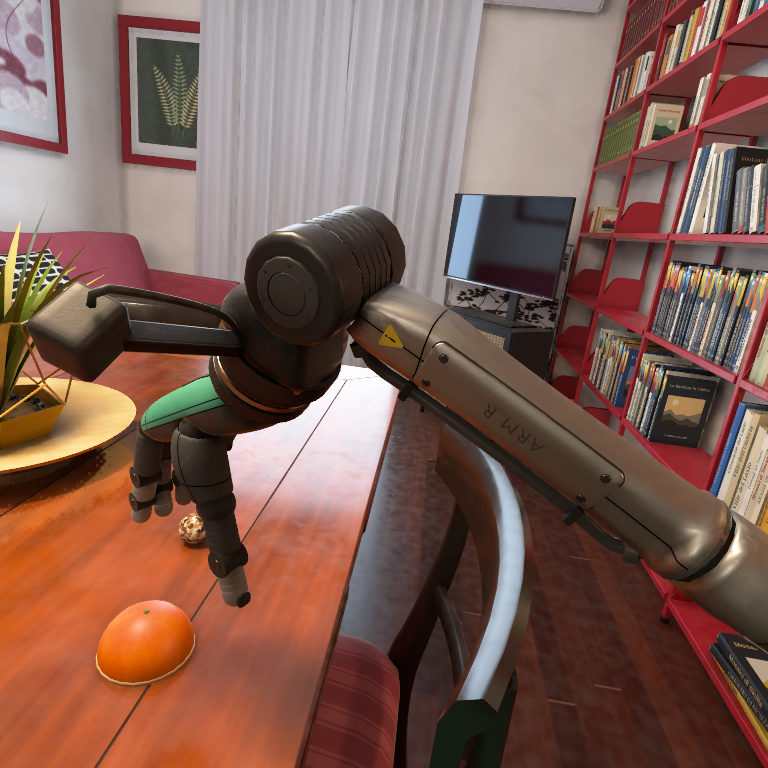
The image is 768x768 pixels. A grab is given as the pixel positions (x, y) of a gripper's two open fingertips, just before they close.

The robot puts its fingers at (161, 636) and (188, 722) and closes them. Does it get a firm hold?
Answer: No

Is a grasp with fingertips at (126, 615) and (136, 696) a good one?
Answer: Yes

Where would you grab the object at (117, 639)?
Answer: [[86, 664], [200, 623]]

